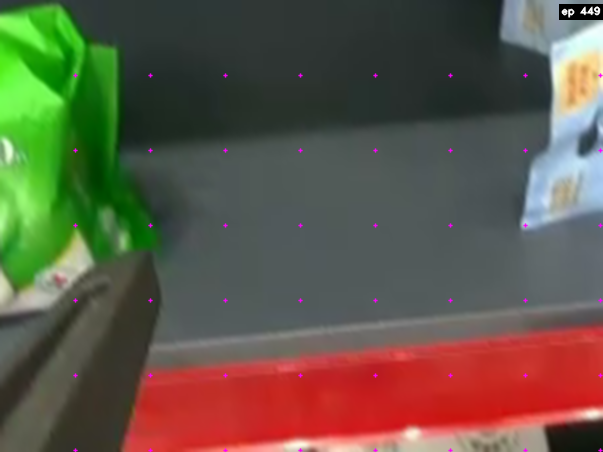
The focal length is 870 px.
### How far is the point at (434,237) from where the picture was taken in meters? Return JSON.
{"result_m": 0.374}

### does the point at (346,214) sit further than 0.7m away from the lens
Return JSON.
{"result": false}

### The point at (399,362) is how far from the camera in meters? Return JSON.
{"result_m": 0.332}

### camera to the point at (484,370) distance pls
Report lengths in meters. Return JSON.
{"result_m": 0.333}

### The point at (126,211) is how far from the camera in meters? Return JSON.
{"result_m": 0.369}

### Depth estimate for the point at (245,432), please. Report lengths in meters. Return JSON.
{"result_m": 0.345}

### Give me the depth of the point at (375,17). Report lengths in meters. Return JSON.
{"result_m": 0.509}

